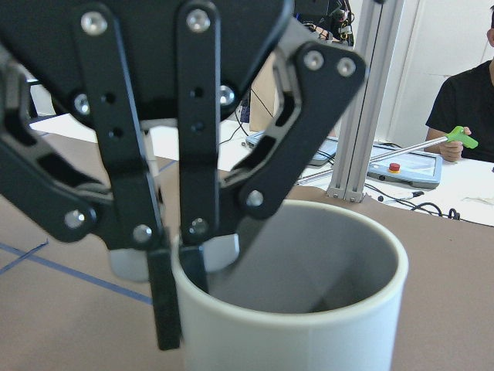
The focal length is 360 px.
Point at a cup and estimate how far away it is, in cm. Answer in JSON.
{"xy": [307, 301], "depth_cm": 17.0}
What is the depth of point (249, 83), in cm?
10.8
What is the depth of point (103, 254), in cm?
52.3
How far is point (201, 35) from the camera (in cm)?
9.4
